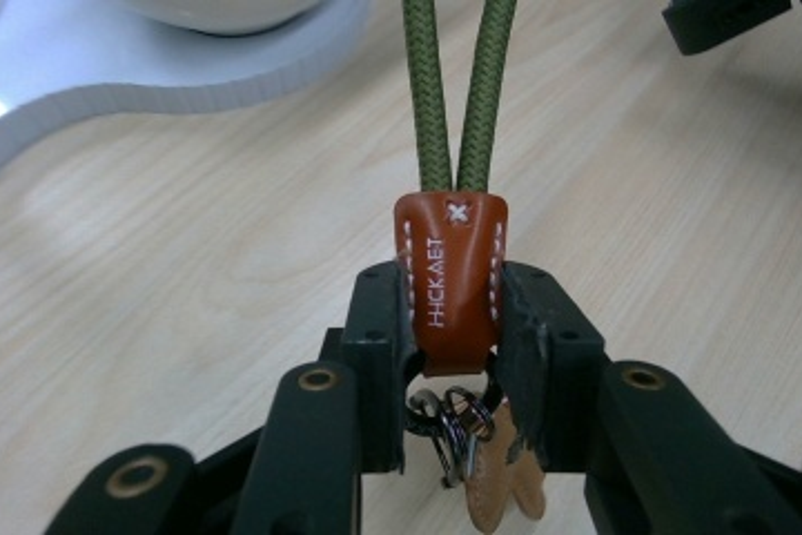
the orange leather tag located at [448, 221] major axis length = 34 mm
